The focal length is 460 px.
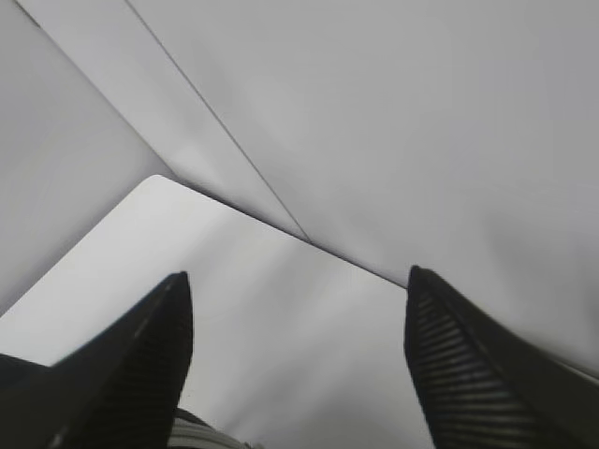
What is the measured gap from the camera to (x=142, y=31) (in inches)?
12.36

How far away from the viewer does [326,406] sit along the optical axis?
294 millimetres

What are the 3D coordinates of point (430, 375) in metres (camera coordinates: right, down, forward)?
(0.029, 0.037, 0.102)

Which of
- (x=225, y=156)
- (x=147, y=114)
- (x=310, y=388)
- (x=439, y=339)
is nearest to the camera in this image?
(x=439, y=339)

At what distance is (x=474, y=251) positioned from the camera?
22.3cm

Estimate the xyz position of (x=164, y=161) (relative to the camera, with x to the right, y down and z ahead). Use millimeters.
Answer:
(-224, -75, 749)

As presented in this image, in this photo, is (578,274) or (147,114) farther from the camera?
(147,114)

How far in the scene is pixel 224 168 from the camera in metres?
0.454

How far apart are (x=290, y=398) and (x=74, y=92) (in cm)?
55.3

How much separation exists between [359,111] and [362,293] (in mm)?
177

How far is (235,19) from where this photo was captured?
212 millimetres

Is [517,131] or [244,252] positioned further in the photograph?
[244,252]

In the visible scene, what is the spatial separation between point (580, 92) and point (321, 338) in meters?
0.253

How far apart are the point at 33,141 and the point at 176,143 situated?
246 mm

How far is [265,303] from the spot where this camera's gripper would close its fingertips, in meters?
0.271

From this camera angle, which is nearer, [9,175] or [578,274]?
[578,274]

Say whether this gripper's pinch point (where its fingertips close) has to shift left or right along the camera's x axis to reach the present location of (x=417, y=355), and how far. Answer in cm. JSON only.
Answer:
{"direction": "right", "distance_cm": 2.9}

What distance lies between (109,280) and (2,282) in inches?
8.99

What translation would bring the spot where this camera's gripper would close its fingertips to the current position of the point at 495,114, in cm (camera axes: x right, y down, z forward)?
(6.2, -5.5, 2.4)

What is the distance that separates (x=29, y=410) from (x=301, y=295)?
0.311 meters

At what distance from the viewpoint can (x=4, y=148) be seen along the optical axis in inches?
24.63

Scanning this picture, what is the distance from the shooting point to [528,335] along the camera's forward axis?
25.5cm

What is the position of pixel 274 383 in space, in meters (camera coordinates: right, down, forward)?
(-0.019, 0.125, 0.326)

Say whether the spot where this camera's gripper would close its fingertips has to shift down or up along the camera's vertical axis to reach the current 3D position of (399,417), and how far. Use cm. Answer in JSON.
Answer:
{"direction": "down", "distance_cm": 9.6}

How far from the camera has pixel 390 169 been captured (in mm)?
218

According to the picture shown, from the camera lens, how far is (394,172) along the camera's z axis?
217 millimetres

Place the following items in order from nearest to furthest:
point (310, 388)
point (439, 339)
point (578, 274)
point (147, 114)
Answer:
1. point (439, 339)
2. point (578, 274)
3. point (310, 388)
4. point (147, 114)
